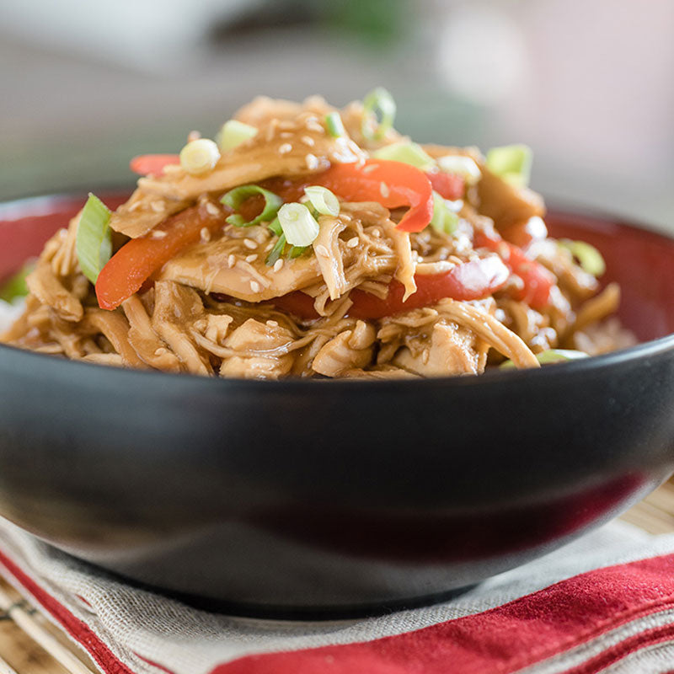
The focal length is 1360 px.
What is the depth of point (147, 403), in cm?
27.4
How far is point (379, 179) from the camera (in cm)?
33.2
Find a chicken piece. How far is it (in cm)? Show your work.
Location: (263, 159)
Edge pixels: (143, 189), (347, 137)
Apparent span = √((347 − 143)² + (189 − 137)²) = 211 px
True span ≈ 5.1 cm
Depth = focal length × true span / apparent span = 1360 × 5.1 / 211 = 32.9 cm
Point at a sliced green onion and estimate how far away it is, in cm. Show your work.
Location: (93, 238)
Edge pixels: (92, 282), (95, 196)
Apparent span = √((95 − 92)² + (282 − 196)²) = 86 px
True span ≈ 2.1 cm
Depth = focal length × true span / apparent span = 1360 × 2.1 / 86 = 33.2 cm
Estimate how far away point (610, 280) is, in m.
0.420
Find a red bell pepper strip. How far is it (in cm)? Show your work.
Location: (424, 296)
Edge pixels: (277, 307), (508, 275)
Apparent span = √((508 − 277)² + (307 − 275)²) = 233 px
True span ≈ 5.5 cm
Depth = focal length × true span / apparent span = 1360 × 5.5 / 233 = 32.1 cm
